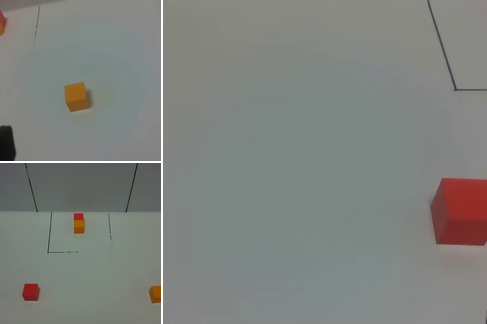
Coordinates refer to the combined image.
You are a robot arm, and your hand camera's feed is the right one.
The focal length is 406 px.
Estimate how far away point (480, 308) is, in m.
0.28
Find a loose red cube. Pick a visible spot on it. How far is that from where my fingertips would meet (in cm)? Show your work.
Where the fingertips would meet: at (326, 317), depth ≈ 11.7 cm
Loose red cube: at (465, 211), depth ≈ 29.6 cm
Forward = object depth - fingertip depth = 29.6 - 11.7 = 17.9 cm
Right of the fingertips ≈ 10.9 cm
Down from the fingertips ≈ -1.6 cm
Straight-line distance = √(forward² + right² + down²) = √(17.9² + 10.9² + (-1.6)²) = 21.0 cm
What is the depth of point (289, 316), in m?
0.28
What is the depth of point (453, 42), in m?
0.45
